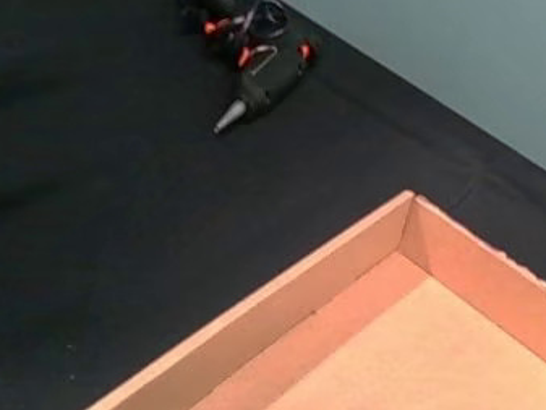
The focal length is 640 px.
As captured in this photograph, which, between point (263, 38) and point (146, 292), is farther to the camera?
point (263, 38)

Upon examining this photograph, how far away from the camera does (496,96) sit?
2.411 ft

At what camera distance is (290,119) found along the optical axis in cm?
41.9

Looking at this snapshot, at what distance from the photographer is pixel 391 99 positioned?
44.8cm

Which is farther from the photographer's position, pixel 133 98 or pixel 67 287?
pixel 133 98

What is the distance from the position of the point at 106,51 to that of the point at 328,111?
0.518ft

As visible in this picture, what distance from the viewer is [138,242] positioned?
1.084ft

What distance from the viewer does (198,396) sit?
0.26 m

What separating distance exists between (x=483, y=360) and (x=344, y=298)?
0.07 meters

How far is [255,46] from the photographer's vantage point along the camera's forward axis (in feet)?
1.41

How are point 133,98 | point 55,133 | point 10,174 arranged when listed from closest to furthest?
1. point 10,174
2. point 55,133
3. point 133,98

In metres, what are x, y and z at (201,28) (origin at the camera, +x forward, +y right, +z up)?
(0.488, -0.052, 0.131)

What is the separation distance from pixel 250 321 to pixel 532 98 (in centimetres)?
55.5

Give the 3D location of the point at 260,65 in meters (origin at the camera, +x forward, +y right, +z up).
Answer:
(0.416, -0.007, 0.089)

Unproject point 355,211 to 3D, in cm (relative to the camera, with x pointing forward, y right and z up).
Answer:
(36.3, 4.8, -0.4)

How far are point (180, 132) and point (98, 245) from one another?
10.2 centimetres

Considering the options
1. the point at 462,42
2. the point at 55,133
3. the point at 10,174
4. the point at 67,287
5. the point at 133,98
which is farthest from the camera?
the point at 462,42

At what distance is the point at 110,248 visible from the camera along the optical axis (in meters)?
0.33

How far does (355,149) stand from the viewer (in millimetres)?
403

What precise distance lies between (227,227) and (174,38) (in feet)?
0.63

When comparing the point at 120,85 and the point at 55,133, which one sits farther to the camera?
the point at 120,85

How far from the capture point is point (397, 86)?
46.1 cm

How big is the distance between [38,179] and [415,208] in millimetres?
202
